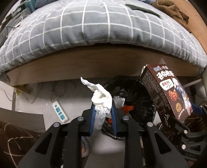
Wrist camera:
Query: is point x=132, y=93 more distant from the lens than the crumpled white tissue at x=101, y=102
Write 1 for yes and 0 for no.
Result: 1
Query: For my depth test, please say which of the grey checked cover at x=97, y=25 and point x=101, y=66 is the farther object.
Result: point x=101, y=66
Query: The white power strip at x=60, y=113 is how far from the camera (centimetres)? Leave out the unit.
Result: 48.8
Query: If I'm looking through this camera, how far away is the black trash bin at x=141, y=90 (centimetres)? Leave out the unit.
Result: 36.8
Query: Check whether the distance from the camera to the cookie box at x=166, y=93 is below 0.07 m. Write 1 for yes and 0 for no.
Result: 0
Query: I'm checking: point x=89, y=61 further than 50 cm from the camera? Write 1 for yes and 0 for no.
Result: 0
